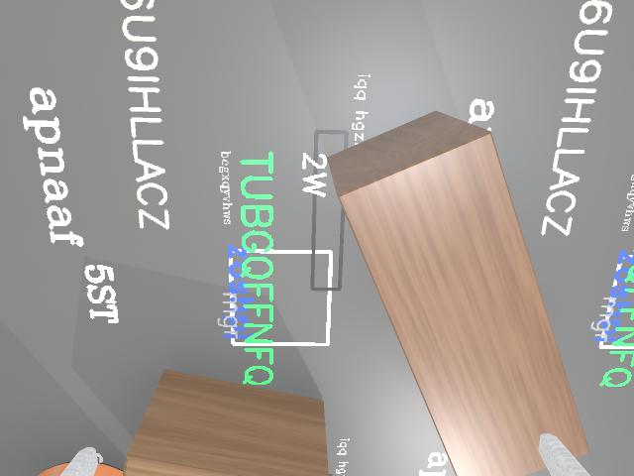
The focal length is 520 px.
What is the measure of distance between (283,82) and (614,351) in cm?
21.4

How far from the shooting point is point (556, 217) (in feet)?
0.800

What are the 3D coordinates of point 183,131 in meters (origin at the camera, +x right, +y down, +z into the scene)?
(-0.058, -0.046, 0.226)

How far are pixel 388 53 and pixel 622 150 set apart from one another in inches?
4.54

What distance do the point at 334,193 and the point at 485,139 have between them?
0.089 meters

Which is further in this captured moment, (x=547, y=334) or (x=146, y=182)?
(x=146, y=182)

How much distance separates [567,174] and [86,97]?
0.214m

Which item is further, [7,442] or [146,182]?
[7,442]

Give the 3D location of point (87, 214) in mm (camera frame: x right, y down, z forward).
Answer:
(-104, -11, 237)

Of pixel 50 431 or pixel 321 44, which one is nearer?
pixel 321 44

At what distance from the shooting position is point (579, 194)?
241 millimetres

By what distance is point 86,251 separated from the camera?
24.2 centimetres

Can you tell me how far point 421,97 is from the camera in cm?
22.4

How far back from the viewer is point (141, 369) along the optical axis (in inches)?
10.37

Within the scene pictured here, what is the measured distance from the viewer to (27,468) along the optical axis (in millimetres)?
281

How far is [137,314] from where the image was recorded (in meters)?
0.254

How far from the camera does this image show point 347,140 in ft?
0.752
